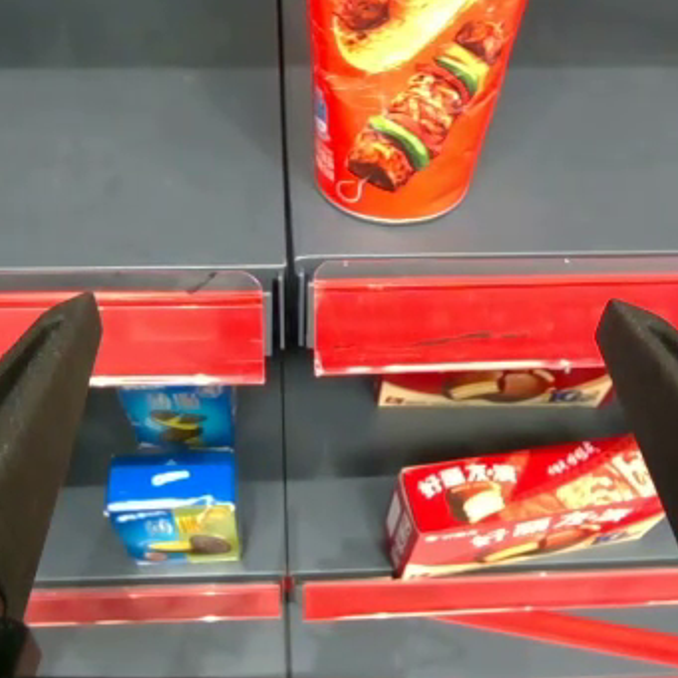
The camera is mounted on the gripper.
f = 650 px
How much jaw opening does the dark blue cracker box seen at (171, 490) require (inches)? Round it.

approximately 4 in

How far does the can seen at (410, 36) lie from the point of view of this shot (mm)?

approximately 210 mm

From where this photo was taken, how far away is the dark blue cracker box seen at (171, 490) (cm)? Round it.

approximately 49 cm

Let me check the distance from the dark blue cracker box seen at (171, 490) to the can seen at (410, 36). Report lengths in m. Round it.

approximately 0.38 m

